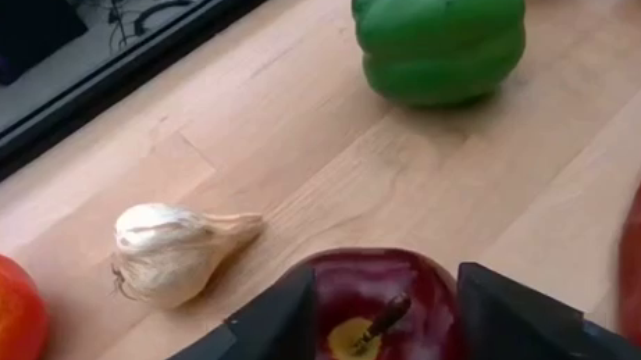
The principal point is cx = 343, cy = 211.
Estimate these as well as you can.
What are the coordinates, in cm, of the green pepper in a camera-centered frame with axes x right, y down, z forward?
(4.2, -9.3, 20.1)
